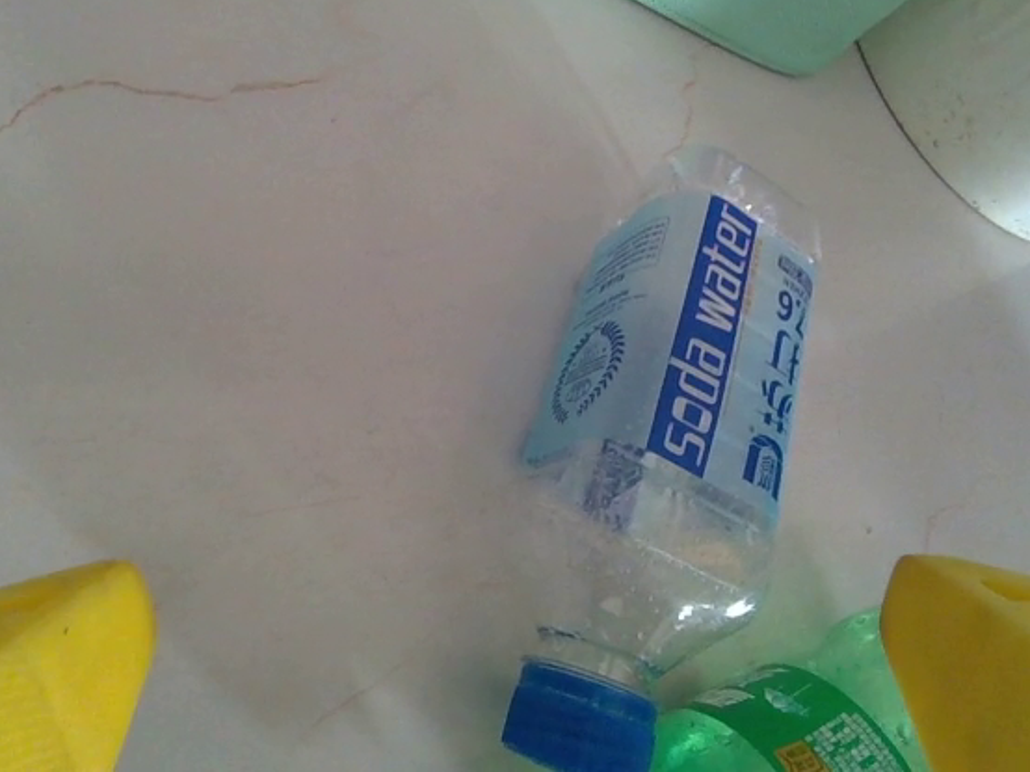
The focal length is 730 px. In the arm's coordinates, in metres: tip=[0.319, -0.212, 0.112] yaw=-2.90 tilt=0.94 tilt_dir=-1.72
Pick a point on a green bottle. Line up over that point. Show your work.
Green bottle: at (826, 711)
Going straight down, the gripper lands at: (326, 611)
Gap right in the image ≈ 0.105 m
Gap up in the image ≈ -0.022 m
Image right, in the arm's axes = (cos(yaw), sin(yaw)) = (cos(-2.90), sin(-2.90)) = (-0.971, -0.239)
Image up, in the arm's axes = (-sin(yaw), cos(yaw)) = (0.239, -0.971)
Move = gap right × image right + gap up × image up = 0.105 × (-0.971, -0.239) + (-0.022) × (0.239, -0.971) = (-0.107, -0.004) m
New position = tip + move = (0.319, -0.212) + (-0.107, -0.004) = (0.212, -0.216) m
Distance to move = √((-0.107)² + (-0.004)²) = 0.107 m
Lined up already (within 0.02 m)? 0.107 ≥ 0.02, so no
